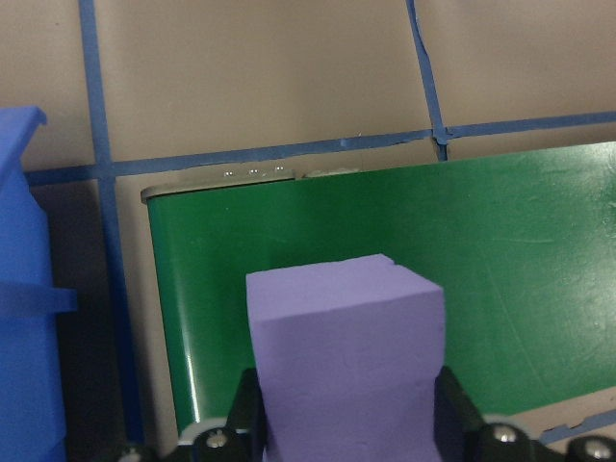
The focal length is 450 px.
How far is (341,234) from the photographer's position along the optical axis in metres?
0.240

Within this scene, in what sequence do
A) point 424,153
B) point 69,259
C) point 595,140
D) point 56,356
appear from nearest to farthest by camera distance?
1. point 56,356
2. point 69,259
3. point 424,153
4. point 595,140

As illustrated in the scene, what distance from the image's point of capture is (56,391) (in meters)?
0.243

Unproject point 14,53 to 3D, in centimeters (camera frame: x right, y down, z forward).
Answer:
(-19.7, -11.8, 29.4)

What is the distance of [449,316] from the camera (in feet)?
0.796

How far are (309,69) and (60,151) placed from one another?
7.09 inches

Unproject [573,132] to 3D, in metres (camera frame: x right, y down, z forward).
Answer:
(0.215, -0.082, 0.366)

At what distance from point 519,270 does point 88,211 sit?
0.267 meters

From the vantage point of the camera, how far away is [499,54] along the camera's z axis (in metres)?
0.365

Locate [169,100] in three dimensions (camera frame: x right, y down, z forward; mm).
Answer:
(-98, -90, 307)

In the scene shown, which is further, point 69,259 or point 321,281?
point 69,259

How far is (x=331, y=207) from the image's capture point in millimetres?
242

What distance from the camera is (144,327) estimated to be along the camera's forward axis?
279mm

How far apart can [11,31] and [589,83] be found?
44.4 cm

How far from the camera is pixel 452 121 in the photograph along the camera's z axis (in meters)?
0.347

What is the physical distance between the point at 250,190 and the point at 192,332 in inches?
3.06

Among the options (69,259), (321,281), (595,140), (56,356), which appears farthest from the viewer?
(595,140)

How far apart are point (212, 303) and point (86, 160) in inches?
5.70

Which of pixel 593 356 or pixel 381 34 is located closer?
pixel 593 356

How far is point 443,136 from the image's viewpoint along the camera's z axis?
344mm

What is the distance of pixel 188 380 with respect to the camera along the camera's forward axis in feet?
0.703

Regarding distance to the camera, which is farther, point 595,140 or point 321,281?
point 595,140

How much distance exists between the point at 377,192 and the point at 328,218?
0.032 meters
